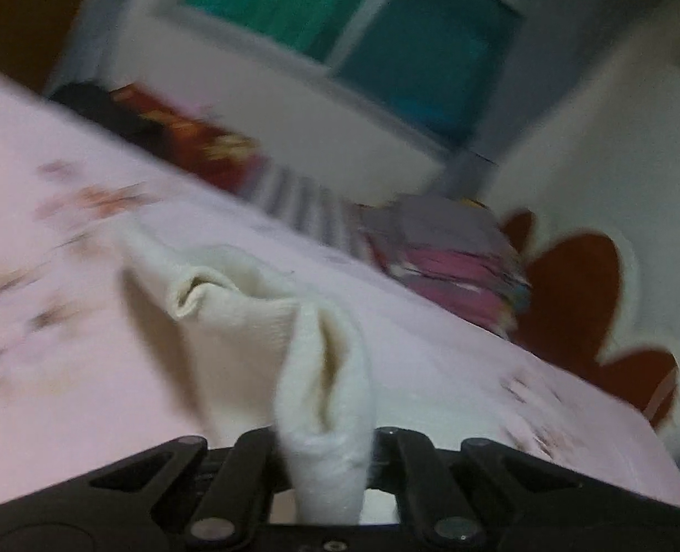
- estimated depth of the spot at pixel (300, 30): 1.66 m
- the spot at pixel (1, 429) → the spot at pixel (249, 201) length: 1.22 m
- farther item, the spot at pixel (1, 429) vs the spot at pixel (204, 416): The spot at pixel (204, 416)
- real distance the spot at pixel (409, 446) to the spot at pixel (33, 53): 2.28 m
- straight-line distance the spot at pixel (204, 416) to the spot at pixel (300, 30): 1.88 m
